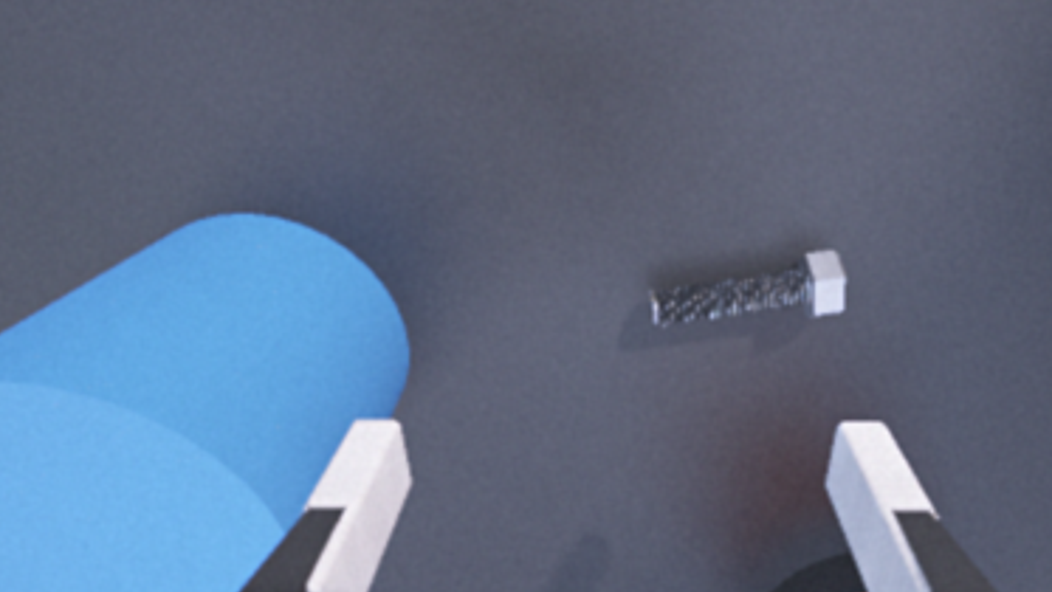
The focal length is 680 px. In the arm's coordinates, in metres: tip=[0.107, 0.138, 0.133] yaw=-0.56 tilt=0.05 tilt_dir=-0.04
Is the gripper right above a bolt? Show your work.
Bolt: pixel (799, 286)
Where the gripper would land: (607, 309)
Error right in the picture ~ 0.040 m
Error up in the picture ~ 0.008 m
Picture right, in the arm's axes = (cos(yaw), sin(yaw)) = (cos(-0.56), sin(-0.56)) = (0.847, -0.531)
Picture up, in the arm's axes = (-sin(yaw), cos(yaw)) = (0.531, 0.847)
Move = error right * picture right + error up * picture up = 0.040 * (0.847, -0.531) + 0.008 * (0.531, 0.847) = (0.038, -0.014) m
Goal = tip + move = (0.107, 0.138) + (0.038, -0.014) = (0.145, 0.124) m
Distance to move = sqrt(0.038**2 + (-0.014)**2) = 0.040 m
Lined up (within 0.02 m)? 0.040 >= 0.02, so no
